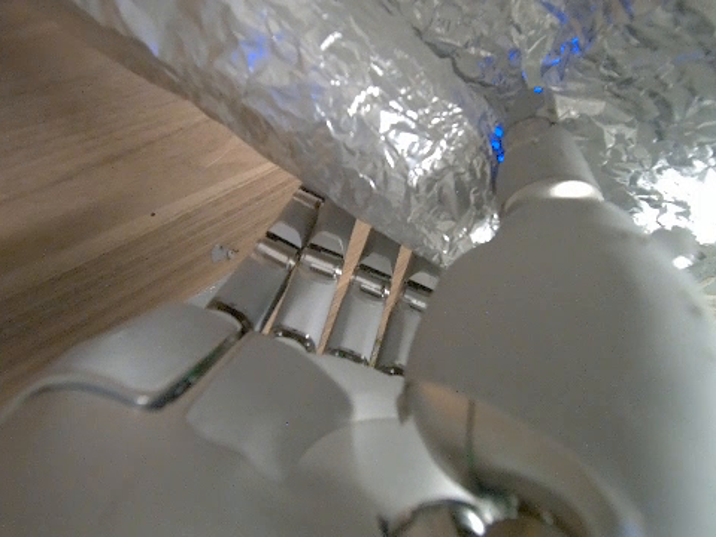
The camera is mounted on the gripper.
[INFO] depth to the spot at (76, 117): 18.6cm
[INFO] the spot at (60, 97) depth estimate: 17.9cm
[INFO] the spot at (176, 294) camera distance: 26.9cm
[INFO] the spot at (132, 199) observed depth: 22.1cm
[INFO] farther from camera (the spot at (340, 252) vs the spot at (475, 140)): The spot at (340, 252)
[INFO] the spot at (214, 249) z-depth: 27.7cm
